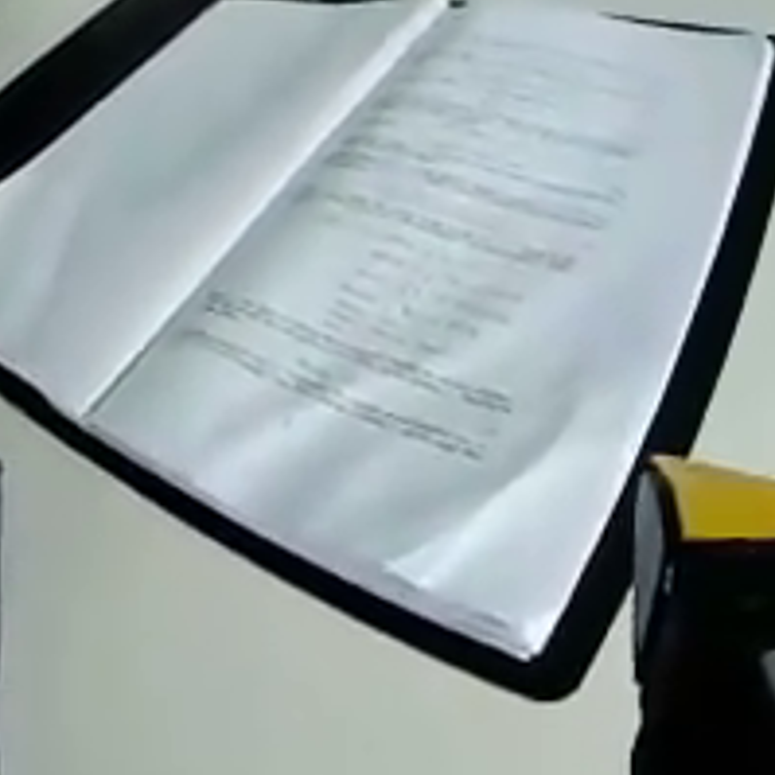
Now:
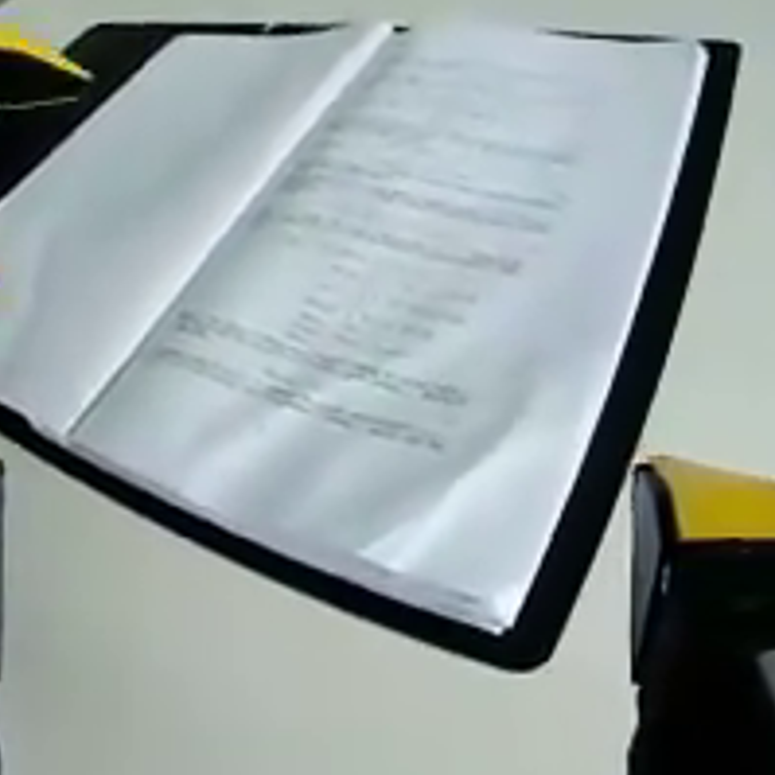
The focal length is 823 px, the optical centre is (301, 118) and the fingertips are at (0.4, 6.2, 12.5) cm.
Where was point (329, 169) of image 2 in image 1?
[375, 147]
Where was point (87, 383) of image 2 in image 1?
[109, 361]
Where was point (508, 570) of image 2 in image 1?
[541, 594]
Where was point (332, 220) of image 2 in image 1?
[377, 202]
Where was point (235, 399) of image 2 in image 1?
[263, 389]
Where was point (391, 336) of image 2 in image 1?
[434, 332]
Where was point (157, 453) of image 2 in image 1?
[178, 442]
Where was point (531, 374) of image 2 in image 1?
[579, 381]
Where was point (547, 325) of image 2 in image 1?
[598, 329]
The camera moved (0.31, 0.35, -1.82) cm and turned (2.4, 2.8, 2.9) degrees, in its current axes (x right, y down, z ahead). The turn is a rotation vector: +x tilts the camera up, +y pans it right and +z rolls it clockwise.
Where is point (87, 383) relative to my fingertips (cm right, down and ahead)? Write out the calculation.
Match in image 1: (109, 361)
Lens distortion: too large to triangulate
Depth by eye ~ 32.1 cm
Right of the camera ~ -8.9 cm
Down from the camera ~ 11.0 cm
Offset = (right, down, depth) - fingertips = (-8.9, 11.0, 32.1) - (0.4, 6.2, 12.5) = (-9.3, 4.8, 19.6) cm
Is that point where the fingertips would close? no
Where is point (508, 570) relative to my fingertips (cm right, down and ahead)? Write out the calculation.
Match in image 1: (541, 594)
Lens distortion: too large to triangulate
Depth by eye ~ 20.7 cm
Right of the camera ~ 6.0 cm
Down from the camera ~ 13.1 cm
Offset = (right, down, depth) - fingertips = (6.0, 13.1, 20.7) - (0.4, 6.2, 12.5) = (5.6, 6.9, 8.2) cm
Is that point where the fingertips would close? no
